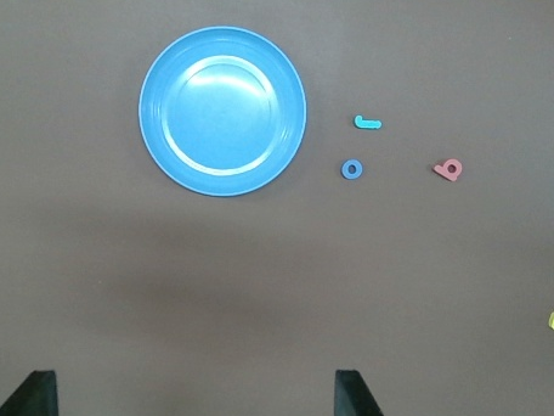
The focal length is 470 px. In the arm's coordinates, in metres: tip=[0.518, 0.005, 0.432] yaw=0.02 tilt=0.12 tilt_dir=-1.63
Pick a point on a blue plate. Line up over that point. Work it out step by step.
Blue plate: at (221, 96)
Going straight down, the gripper lands at: (221, 183)
Offset right in the image ≈ 0.002 m
Offset up in the image ≈ 0.104 m
Image right, in the arm's axes = (cos(yaw), sin(yaw)) = (cos(0.02), sin(0.02)) = (1.000, 0.020)
Image up, in the arm's axes = (-sin(yaw), cos(yaw)) = (-0.020, 1.000)
Move = offset right · image right + offset up · image up = 0.002 · (1.000, 0.020) + 0.104 · (-0.020, 1.000) = (0.000, 0.104) m
New position = tip + move = (0.518, 0.005) + (0.000, 0.104) = (0.518, 0.109) m
Length of the move = √(0.000² + 0.104²) = 0.104 m
Lined up to begin with (within 0.02 m)? 0.104 ≥ 0.02, so no
